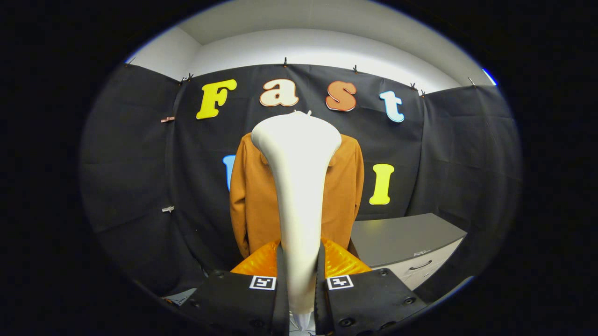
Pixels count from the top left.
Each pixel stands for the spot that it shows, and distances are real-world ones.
Euclidean distance the spot at pixel 243,192 to the spot at pixel 206,240: 0.837 meters.
the spot at pixel 414,238 z distance from camera: 0.389 meters.
nearest to cam (the spot at pixel 206,240|the spot at pixel 353,195): The spot at pixel 353,195.
the spot at pixel 404,171 distance from viewpoint: 0.897 meters.
